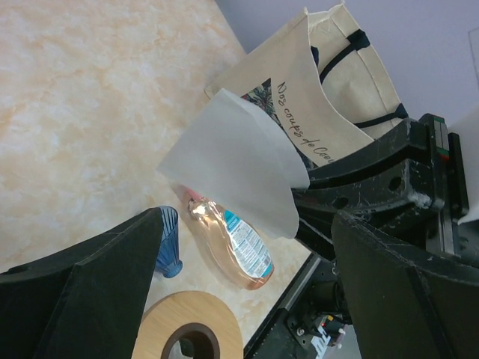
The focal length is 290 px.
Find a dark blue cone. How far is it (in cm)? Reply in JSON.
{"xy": [168, 263], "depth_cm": 38.4}
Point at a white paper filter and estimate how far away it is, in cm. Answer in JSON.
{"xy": [233, 156], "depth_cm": 16.8}
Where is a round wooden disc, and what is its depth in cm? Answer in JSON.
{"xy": [180, 314], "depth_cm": 27.1}
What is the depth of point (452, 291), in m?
0.06
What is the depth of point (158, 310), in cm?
25.9
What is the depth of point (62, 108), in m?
0.40
